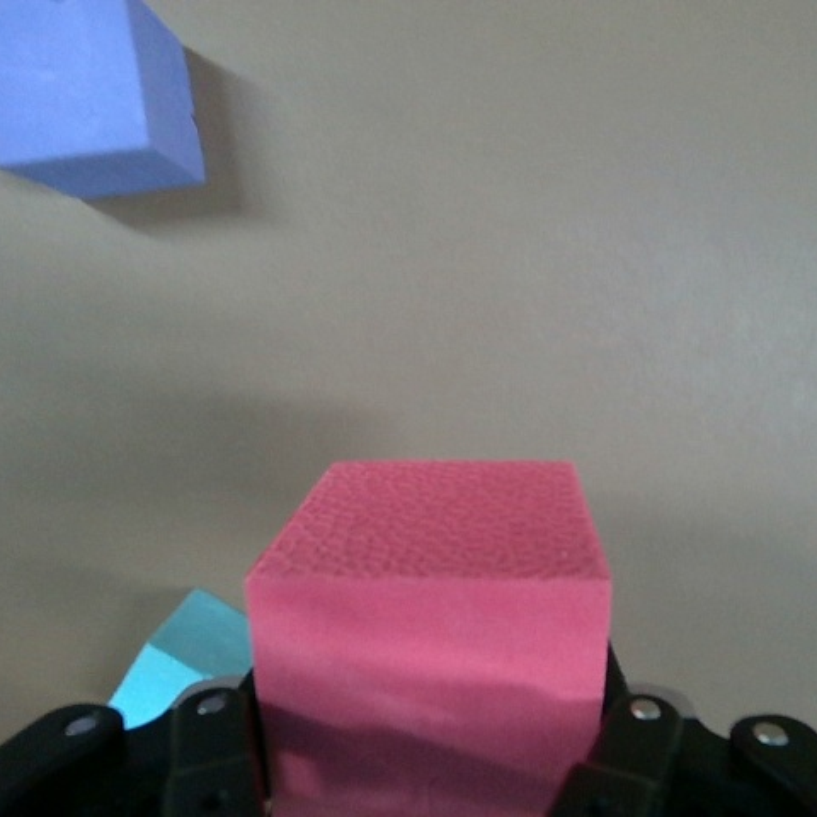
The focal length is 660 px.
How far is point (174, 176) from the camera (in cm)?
27.9
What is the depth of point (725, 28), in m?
0.30
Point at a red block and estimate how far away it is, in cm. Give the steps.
Pixel: (433, 596)
Endpoints: (252, 639), (606, 639)
Apparent span = 606 - 252 = 354 px
Real span ≈ 6.1 cm
Depth = focal length · real span / apparent span = 660 · 6.1 / 354 = 11.4 cm
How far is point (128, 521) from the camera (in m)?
0.32
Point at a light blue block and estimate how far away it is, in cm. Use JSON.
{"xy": [80, 80], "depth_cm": 23.8}
